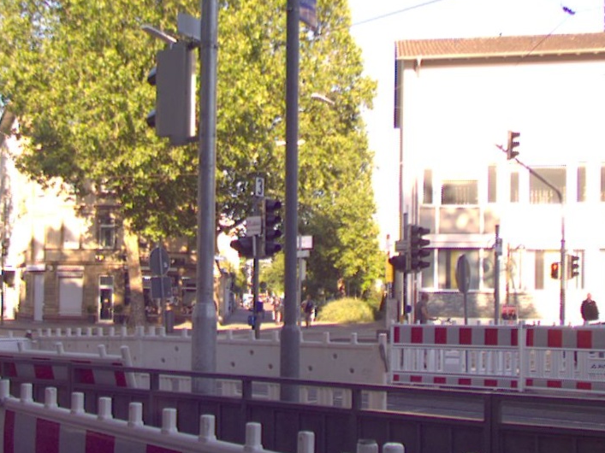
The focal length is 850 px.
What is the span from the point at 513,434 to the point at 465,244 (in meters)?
29.6

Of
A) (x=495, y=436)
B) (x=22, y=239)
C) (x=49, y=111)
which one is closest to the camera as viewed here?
(x=495, y=436)

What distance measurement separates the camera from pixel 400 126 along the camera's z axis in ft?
150

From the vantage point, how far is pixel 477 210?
39.0 meters

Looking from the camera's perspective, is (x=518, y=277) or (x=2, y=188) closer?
(x=518, y=277)

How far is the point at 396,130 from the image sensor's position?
54.1 m

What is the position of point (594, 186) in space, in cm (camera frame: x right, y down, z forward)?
(1254, -161, 3858)

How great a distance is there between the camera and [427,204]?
148 ft

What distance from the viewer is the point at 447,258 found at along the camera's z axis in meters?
39.2

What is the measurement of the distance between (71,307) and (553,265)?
29.3 m

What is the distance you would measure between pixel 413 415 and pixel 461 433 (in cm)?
160

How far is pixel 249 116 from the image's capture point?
38354mm

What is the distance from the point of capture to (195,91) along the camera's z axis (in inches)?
214

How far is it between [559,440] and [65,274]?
153 ft

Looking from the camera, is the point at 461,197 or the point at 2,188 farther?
the point at 2,188

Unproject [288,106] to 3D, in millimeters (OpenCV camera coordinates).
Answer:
(-88, -662, 4943)

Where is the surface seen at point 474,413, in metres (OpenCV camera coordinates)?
(2.41, 2.58, 12.26)

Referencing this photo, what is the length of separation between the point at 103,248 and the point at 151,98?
163 feet

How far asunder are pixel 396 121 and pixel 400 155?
28.0ft

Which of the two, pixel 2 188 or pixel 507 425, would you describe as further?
pixel 2 188

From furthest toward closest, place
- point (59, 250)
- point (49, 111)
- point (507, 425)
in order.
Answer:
1. point (59, 250)
2. point (49, 111)
3. point (507, 425)

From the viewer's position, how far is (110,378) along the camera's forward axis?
17.6 ft

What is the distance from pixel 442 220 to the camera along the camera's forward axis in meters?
39.1
